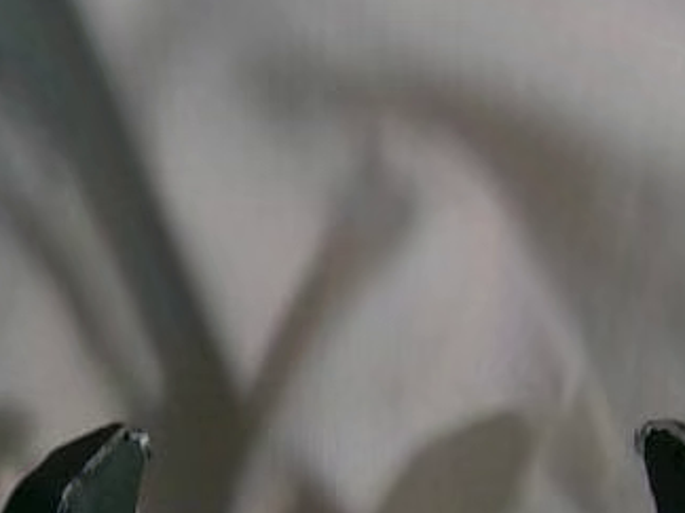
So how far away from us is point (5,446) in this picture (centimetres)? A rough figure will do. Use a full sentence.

Relative to the camera, point (5,446) sits at a depth of 14 cm.

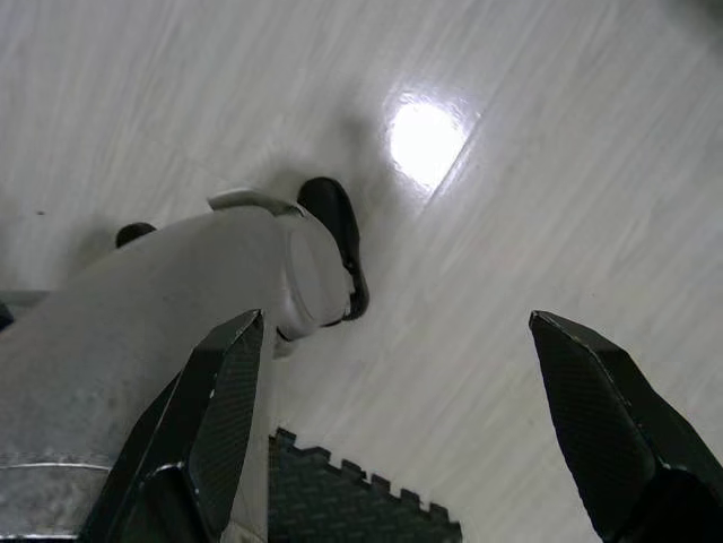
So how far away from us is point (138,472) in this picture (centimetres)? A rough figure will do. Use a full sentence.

Relative to the camera, point (138,472) sits at a depth of 7 cm.

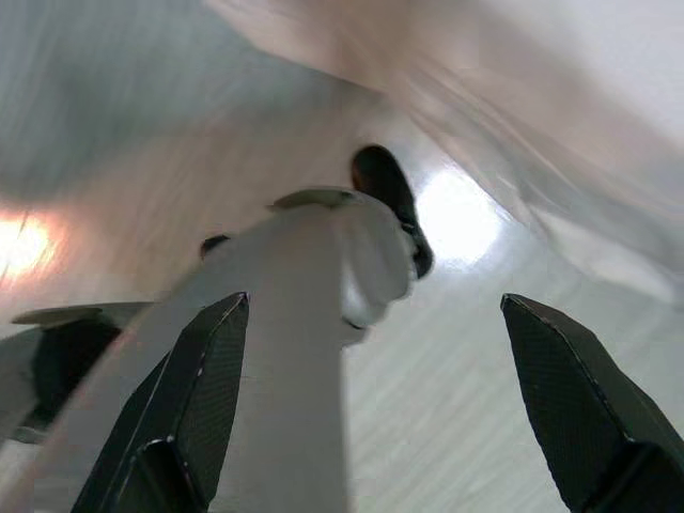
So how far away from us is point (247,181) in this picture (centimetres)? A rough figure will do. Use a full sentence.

Relative to the camera, point (247,181) sits at a depth of 60 cm.

